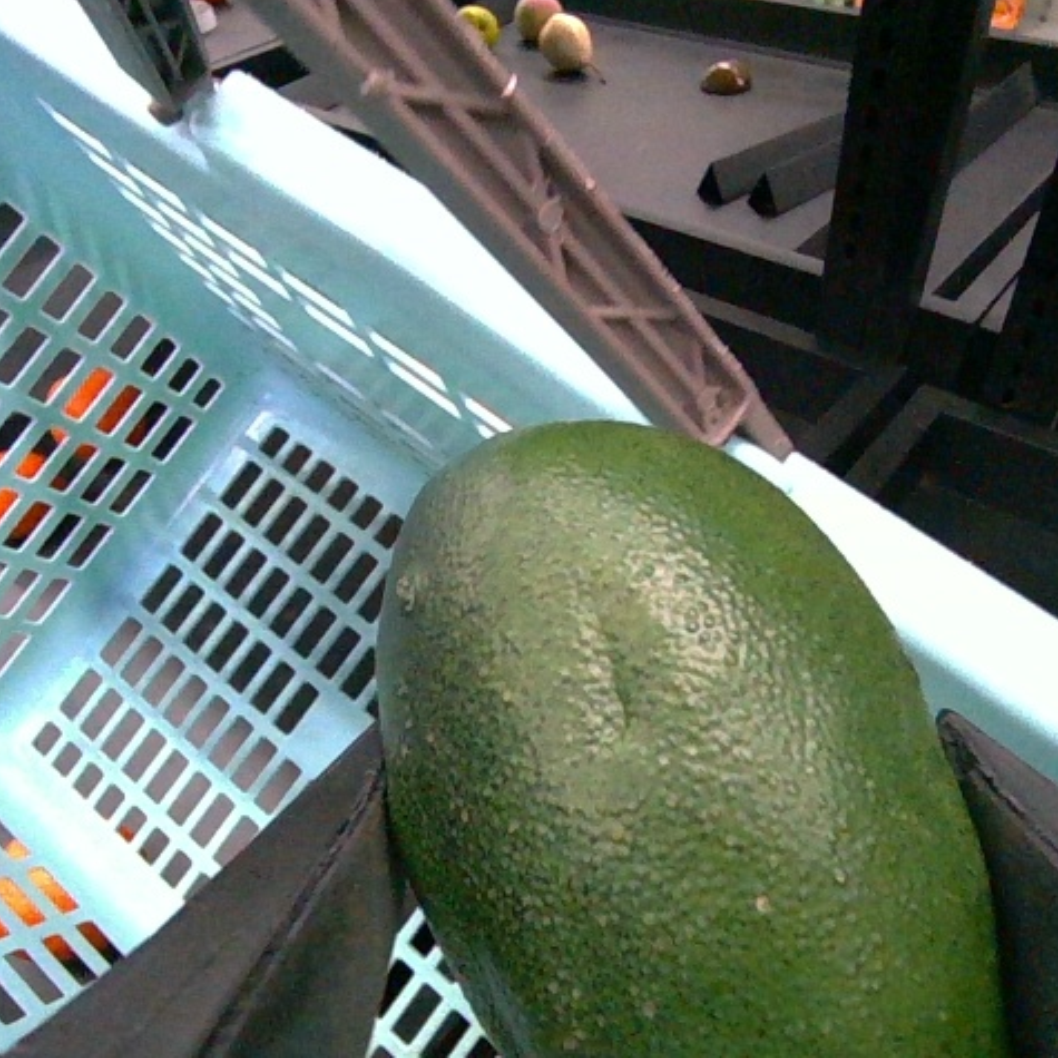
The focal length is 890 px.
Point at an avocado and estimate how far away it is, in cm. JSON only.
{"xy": [669, 680], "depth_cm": 7.1}
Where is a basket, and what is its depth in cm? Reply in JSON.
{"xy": [1025, 702], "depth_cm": 13.7}
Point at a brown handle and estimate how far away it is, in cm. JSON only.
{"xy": [535, 234], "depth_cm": 13.0}
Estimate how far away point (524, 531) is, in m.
0.08
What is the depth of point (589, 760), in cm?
6.9
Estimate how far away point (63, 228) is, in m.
0.29
